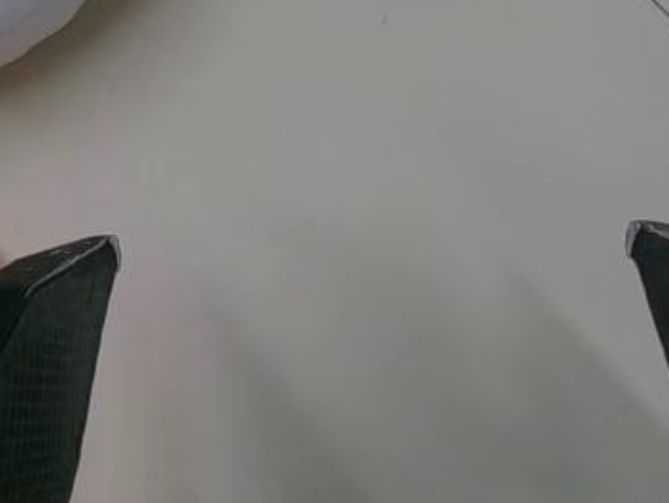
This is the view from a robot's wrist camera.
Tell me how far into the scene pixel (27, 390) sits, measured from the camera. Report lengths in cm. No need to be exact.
It's about 7 cm away.
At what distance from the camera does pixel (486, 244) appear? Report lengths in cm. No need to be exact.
Roughly 18 cm.
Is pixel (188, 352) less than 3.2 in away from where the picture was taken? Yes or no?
No.
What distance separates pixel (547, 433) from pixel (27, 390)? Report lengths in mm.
Around 115 mm.
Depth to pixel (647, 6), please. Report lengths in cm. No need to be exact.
22 cm from the camera.
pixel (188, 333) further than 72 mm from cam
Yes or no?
Yes.
